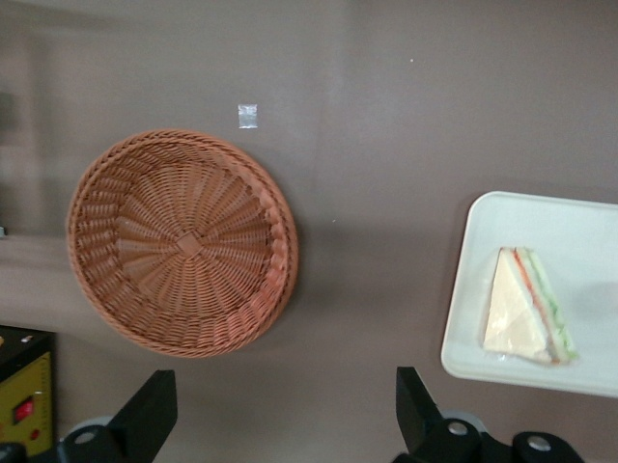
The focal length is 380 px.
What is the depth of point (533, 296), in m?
0.455
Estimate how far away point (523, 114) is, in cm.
46.8
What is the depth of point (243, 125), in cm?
48.9
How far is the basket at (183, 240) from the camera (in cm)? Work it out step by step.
Real size ≈ 29.3 cm
Opposite edges: (69, 244), (296, 244)
Size in pixels = 296 − 69 = 227 px
Depth = focal length × real size ÷ size in pixels = 380 × 29.3 ÷ 227 = 49.0 cm
